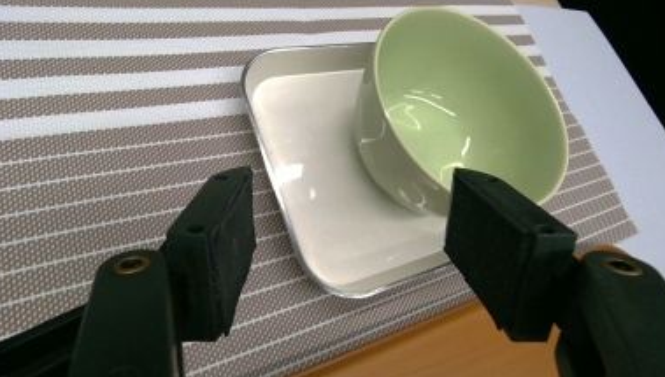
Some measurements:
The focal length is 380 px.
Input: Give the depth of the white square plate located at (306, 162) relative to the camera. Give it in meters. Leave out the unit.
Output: 0.222
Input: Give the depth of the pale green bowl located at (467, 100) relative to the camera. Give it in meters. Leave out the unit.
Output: 0.251
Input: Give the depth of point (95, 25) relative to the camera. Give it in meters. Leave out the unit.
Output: 0.210
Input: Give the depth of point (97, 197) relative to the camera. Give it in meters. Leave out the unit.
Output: 0.178
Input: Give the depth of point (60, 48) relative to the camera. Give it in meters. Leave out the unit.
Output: 0.198
